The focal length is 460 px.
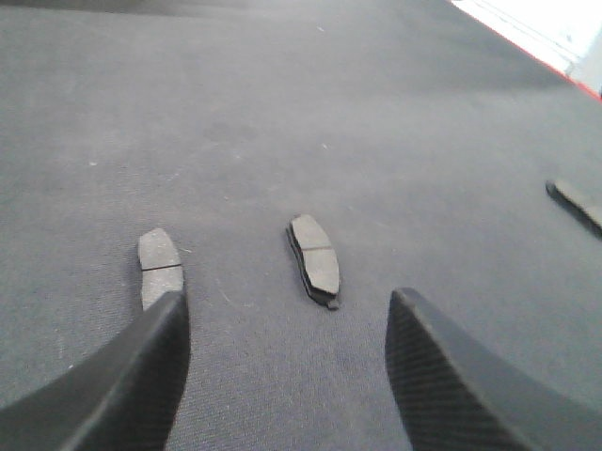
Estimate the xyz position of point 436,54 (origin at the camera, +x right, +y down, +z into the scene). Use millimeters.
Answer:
(294, -299, 925)

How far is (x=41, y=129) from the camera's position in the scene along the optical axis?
0.530 m

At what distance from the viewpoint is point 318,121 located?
647mm

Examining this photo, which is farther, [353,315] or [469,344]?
[353,315]

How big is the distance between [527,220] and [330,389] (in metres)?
0.343

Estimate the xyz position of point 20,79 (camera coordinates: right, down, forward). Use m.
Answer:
(-0.344, -0.162, 0.601)

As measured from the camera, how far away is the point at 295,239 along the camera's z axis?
17.69 inches

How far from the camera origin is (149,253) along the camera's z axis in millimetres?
403

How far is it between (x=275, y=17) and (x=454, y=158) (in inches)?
19.67

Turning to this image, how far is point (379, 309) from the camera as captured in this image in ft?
1.368

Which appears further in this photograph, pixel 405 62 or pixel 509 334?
pixel 405 62

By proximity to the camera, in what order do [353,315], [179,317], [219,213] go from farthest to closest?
[219,213]
[353,315]
[179,317]

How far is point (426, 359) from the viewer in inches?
3.82

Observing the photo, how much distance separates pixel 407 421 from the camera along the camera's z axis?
105 millimetres

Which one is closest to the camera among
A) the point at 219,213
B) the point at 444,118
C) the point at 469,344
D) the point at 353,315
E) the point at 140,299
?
the point at 469,344

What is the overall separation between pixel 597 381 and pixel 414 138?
0.365m

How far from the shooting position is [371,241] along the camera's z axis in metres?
0.480

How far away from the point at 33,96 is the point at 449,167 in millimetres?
534

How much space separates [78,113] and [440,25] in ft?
2.756

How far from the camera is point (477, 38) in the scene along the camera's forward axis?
1.046 m

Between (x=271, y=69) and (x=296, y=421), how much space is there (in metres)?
0.555

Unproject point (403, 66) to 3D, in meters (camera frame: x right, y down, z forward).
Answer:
(0.212, -0.256, 0.854)

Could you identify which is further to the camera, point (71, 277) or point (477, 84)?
point (477, 84)
